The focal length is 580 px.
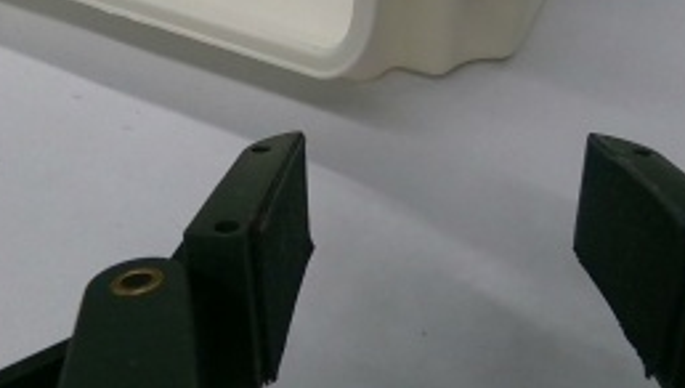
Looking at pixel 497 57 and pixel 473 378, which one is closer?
pixel 473 378

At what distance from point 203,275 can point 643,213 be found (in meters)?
0.059

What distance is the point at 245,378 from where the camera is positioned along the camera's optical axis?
7.6cm

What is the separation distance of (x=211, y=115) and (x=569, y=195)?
9.8 centimetres

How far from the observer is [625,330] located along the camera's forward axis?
8.2 centimetres

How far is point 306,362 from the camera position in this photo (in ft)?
0.396

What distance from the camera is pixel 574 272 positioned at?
0.410 feet

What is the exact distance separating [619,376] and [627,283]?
4.0 centimetres

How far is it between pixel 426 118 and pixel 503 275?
1.94 inches

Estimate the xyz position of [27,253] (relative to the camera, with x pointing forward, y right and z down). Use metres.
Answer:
(0.144, -0.074, 0.014)

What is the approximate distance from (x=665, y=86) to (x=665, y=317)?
106mm

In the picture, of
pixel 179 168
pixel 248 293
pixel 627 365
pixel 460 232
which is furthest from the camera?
pixel 179 168

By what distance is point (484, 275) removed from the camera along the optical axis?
12.7 centimetres

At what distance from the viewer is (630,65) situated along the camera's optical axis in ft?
0.522

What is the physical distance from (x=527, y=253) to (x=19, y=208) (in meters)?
0.125

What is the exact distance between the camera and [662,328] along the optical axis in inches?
2.83

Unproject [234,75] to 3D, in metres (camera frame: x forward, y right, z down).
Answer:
(0.172, -0.031, -0.035)

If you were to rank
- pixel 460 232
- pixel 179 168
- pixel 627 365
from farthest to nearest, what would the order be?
pixel 179 168 > pixel 460 232 > pixel 627 365

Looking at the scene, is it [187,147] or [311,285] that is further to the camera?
[187,147]

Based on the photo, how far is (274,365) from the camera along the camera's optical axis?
0.078 meters

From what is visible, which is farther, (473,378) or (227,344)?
(473,378)

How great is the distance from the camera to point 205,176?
0.151m

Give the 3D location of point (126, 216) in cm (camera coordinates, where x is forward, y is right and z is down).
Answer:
(14.7, -5.3, 0.5)
